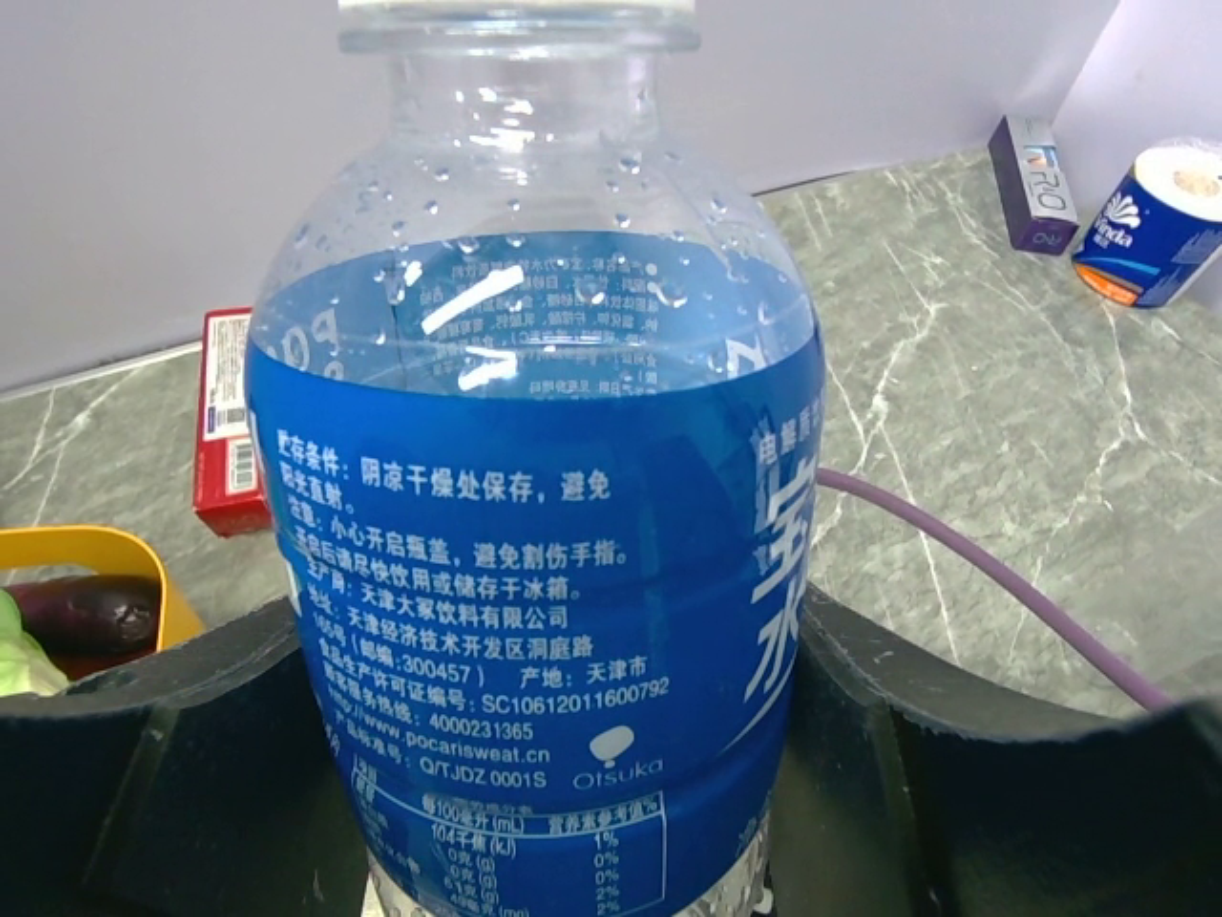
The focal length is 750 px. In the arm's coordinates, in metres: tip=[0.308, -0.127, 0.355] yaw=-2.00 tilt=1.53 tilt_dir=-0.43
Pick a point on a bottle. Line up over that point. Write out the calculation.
Bottle: pixel (537, 358)
Spot straight below the gripper: (578, 552)
Error right in the picture: about -0.004 m
Error up in the picture: about -0.030 m, after correcting for the viewing angle (in raw pixels, the point is above the landing spot)
Picture right, in the arm's axes = (cos(yaw), sin(yaw)) = (cos(-2.00), sin(-2.00)) = (-0.416, -0.909)
Picture up, in the arm's axes = (-sin(yaw), cos(yaw)) = (0.909, -0.416)
Move = error right * picture right + error up * picture up = -0.004 * (-0.416, -0.909) + (-0.030) * (0.909, -0.416) = (-0.026, 0.016) m
Goal = tip + move = (0.308, -0.127) + (-0.026, 0.016) = (0.282, -0.111) m
Distance to move = sqrt((-0.026)^2 + 0.016^2) = 0.031 m
Lined up to begin with (within 0.02 m)? 0.031 >= 0.02, so no
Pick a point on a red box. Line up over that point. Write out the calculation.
Red box: pixel (231, 505)
Spot straight below the gripper: (578, 552)
Error right in the picture: about -0.239 m
Error up in the picture: about 0.200 m
Picture right, in the arm's axes = (cos(yaw), sin(yaw)) = (cos(-2.00), sin(-2.00)) = (-0.416, -0.909)
Picture up, in the arm's axes = (-sin(yaw), cos(yaw)) = (0.909, -0.416)
Move = error right * picture right + error up * picture up = -0.239 * (-0.416, -0.909) + 0.200 * (0.909, -0.416) = (0.281, 0.134) m
Goal = tip + move = (0.308, -0.127) + (0.281, 0.134) = (0.589, 0.007) m
Distance to move = sqrt(0.281^2 + 0.134^2) = 0.311 m
Lined up to begin with (within 0.02 m)? 0.311 >= 0.02, so no
